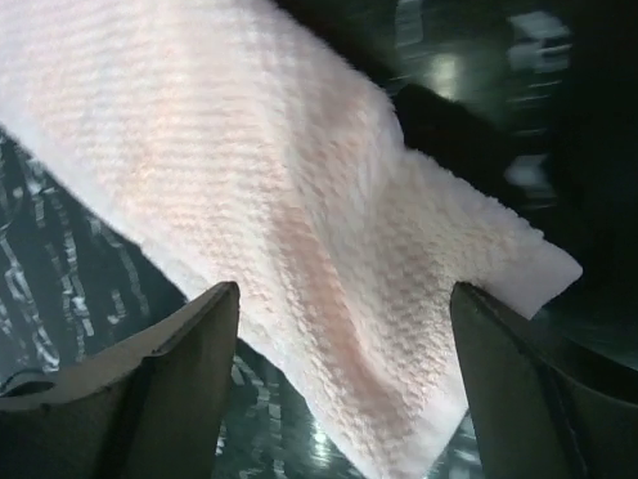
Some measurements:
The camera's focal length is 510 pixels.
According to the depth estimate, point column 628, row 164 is 11.0 centimetres from the camera.
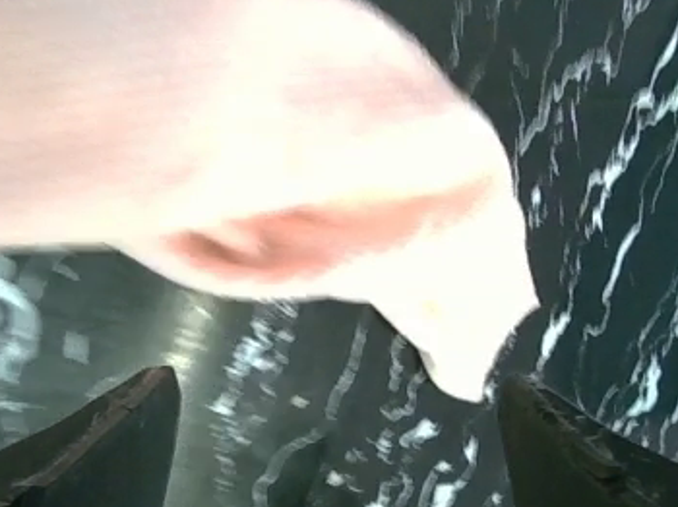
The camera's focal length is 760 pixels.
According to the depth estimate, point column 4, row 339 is 24.6 centimetres from the camera.
